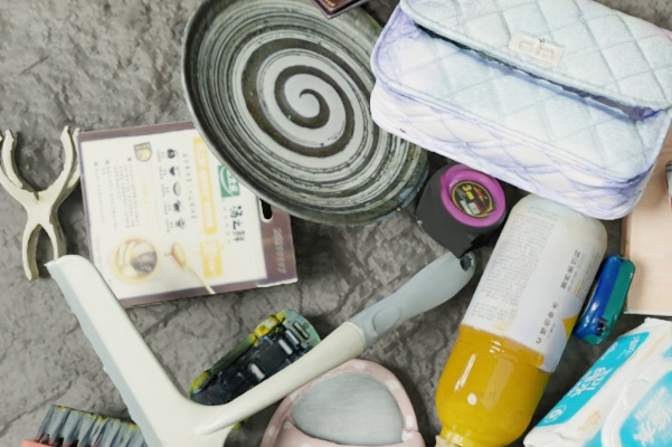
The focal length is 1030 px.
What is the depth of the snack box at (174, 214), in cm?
65.9
